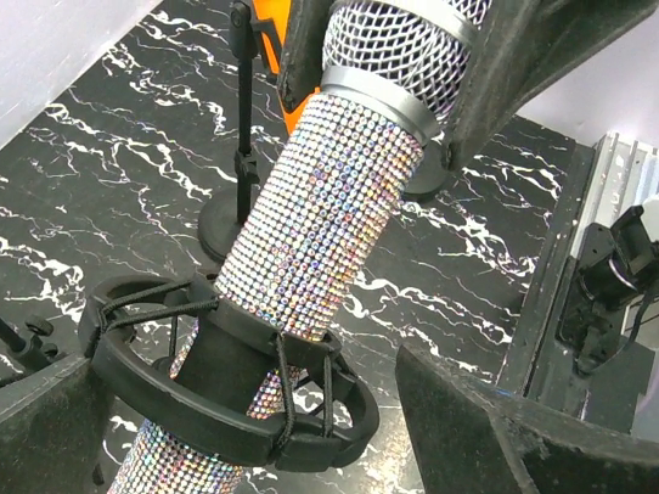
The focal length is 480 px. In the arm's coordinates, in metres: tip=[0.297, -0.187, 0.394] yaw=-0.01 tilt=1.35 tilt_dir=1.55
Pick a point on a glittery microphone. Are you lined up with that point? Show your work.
Glittery microphone: at (394, 54)
Spot straight below the gripper: (256, 354)
Gap right in the picture ~ 0.031 m
Gap up in the picture ~ 0.060 m
Picture right, in the arm's axes = (cos(yaw), sin(yaw)) = (cos(-0.01), sin(-0.01)) = (1.000, -0.010)
Picture up, in the arm's axes = (-sin(yaw), cos(yaw)) = (0.010, 1.000)
Move = gap right * picture right + gap up * picture up = 0.031 * (1.000, -0.010) + 0.060 * (0.010, 1.000) = (0.032, 0.060) m
Target = tip + move = (0.297, -0.187) + (0.032, 0.060) = (0.329, -0.127) m
Length of the move = sqrt(0.032**2 + 0.060**2) = 0.068 m
Lined up (within 0.02 m)? 0.068 >= 0.02, so no
